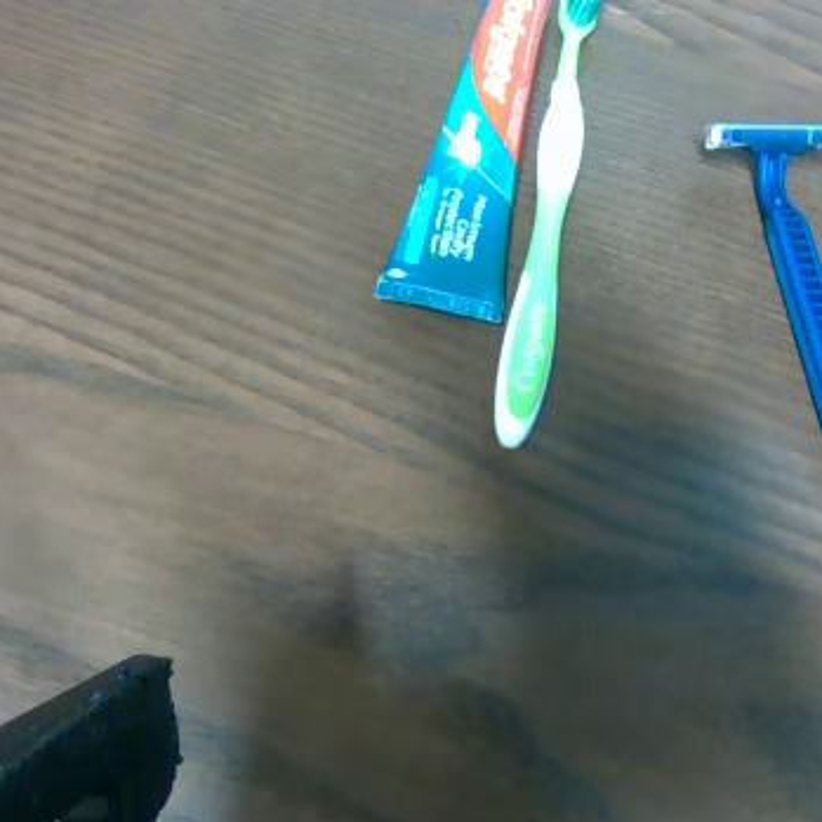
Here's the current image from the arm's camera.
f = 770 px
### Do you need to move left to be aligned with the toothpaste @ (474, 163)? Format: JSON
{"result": true}

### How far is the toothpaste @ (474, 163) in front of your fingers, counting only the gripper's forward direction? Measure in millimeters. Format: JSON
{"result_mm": 157}

